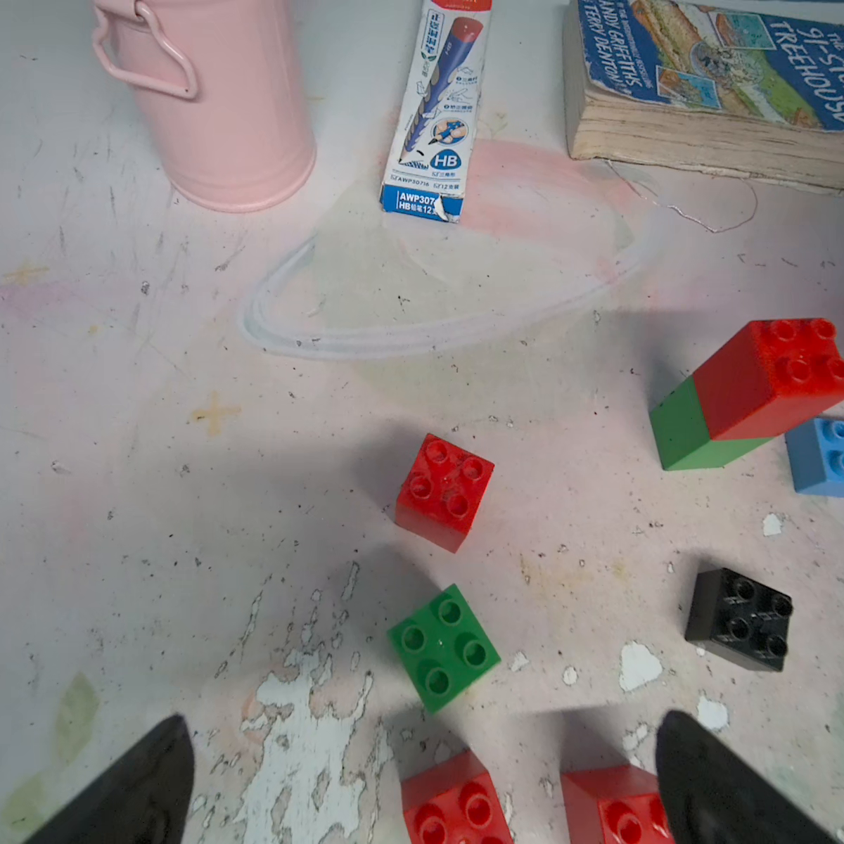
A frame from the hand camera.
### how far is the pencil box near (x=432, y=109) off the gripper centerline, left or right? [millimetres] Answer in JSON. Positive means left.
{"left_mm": -5}

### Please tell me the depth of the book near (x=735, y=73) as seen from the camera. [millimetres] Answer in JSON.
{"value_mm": 304}

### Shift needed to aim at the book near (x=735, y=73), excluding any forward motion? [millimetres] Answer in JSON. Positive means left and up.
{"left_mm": -200, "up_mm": 153}

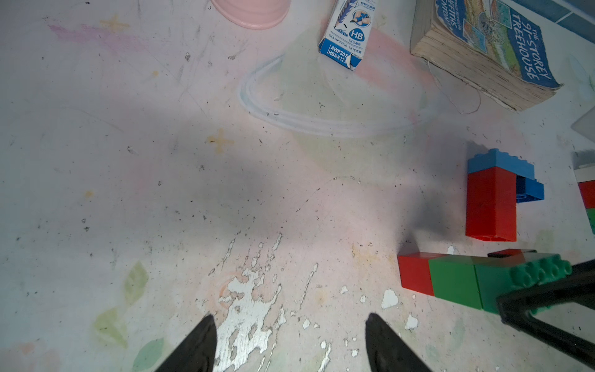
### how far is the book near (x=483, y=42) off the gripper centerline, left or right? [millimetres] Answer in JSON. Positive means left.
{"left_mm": -243}

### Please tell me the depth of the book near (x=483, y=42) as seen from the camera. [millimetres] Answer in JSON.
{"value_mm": 264}

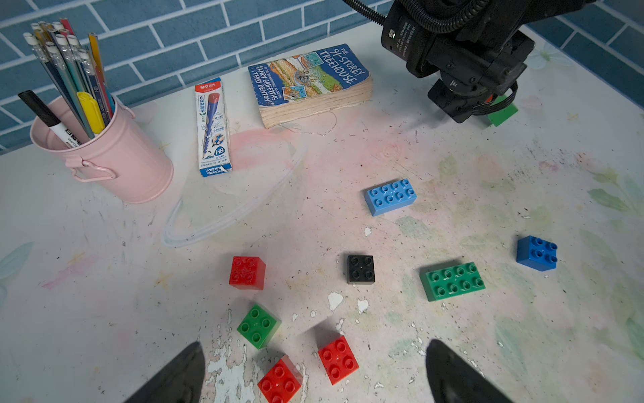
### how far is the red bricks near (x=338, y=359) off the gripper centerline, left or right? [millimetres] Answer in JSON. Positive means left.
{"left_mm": -24}

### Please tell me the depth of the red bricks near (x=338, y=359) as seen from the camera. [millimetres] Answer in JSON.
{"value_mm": 232}

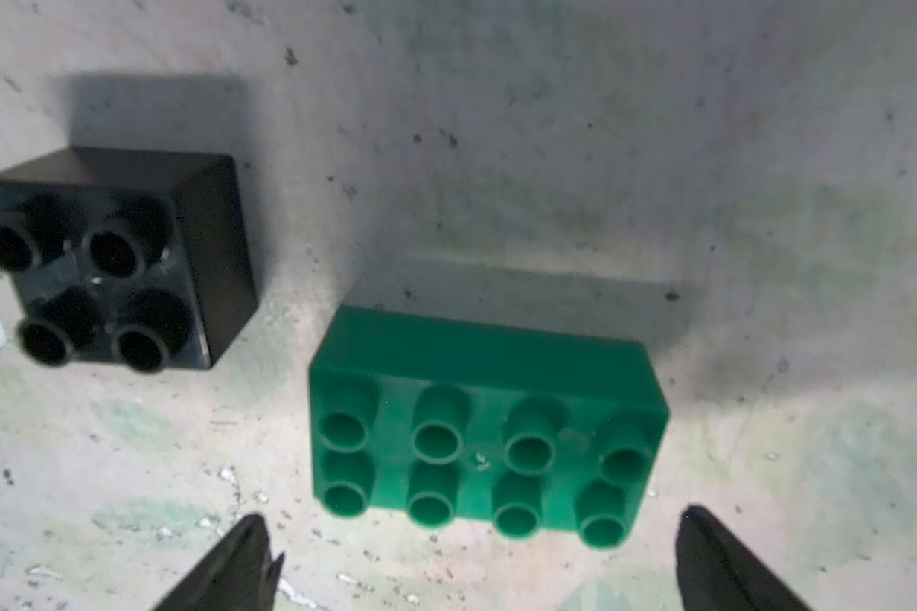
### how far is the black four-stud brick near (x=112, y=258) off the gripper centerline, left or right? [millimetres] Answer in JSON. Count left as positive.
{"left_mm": 57}

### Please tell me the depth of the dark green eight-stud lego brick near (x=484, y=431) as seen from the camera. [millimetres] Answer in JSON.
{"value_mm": 92}

